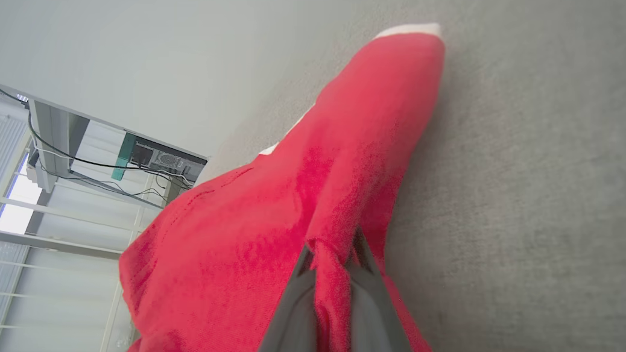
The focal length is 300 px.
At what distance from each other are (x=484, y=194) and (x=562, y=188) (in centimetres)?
2.3

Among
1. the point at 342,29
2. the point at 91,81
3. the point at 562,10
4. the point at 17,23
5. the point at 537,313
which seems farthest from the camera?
the point at 91,81

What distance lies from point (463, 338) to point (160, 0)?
723 mm

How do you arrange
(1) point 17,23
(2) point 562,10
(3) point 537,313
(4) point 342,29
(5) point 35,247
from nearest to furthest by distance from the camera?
(3) point 537,313 < (2) point 562,10 < (4) point 342,29 < (1) point 17,23 < (5) point 35,247

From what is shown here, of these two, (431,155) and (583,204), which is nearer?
(583,204)

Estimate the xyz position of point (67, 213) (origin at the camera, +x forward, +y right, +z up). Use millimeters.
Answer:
(1946, -1569, -239)

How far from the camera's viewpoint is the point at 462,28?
0.137m

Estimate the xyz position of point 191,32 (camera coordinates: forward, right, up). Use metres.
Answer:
(0.661, -0.253, 0.297)

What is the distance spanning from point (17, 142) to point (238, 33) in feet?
6.371

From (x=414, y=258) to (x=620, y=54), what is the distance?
90mm

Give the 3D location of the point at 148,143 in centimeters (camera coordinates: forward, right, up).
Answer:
(148.6, -78.9, 15.4)

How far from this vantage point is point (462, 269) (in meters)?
0.096

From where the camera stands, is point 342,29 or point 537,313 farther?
point 342,29

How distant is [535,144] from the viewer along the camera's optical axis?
9.1cm

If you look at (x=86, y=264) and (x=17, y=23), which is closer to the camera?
(x=17, y=23)

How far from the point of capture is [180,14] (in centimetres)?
62.6

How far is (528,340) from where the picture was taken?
0.241ft

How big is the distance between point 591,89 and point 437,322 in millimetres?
87

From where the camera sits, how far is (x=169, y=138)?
40.89 inches

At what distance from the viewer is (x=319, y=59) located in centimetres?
28.4

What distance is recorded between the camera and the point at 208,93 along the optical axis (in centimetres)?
82.3

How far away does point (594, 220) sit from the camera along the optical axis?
0.071 meters

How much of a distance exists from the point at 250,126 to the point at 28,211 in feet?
7.371
